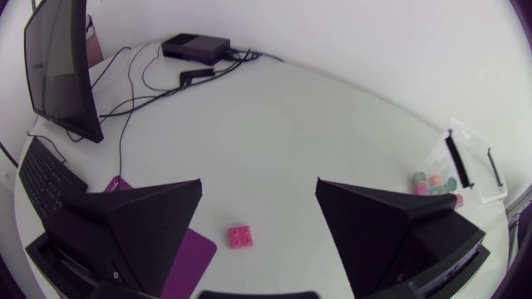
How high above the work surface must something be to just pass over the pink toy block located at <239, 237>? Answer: It reaches 2.2 centimetres.
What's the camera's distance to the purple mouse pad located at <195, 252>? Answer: 23.5 centimetres from the camera.
